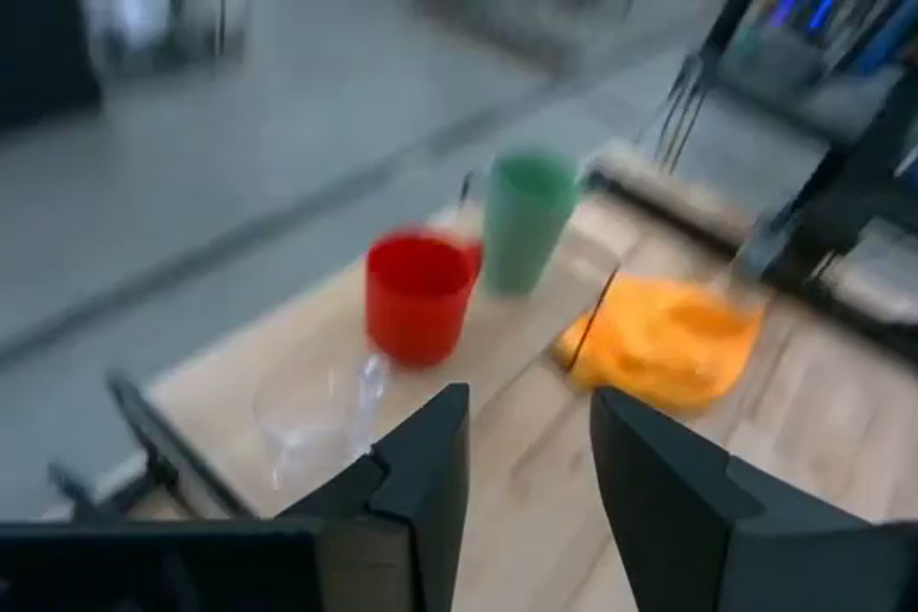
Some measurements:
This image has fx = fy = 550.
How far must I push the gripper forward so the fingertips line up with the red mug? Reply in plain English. Estimated 350 millimetres.
